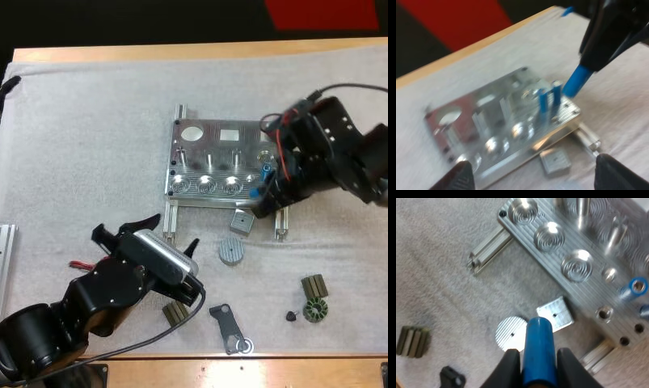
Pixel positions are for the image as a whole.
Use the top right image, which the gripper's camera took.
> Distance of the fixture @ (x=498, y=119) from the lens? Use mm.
Estimated at 441 mm.
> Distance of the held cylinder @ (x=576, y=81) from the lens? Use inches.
It's about 9.9 in away.
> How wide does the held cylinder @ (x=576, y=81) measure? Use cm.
Approximately 1.6 cm.
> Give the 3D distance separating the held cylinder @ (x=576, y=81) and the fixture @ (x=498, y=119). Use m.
Estimated: 0.222 m.
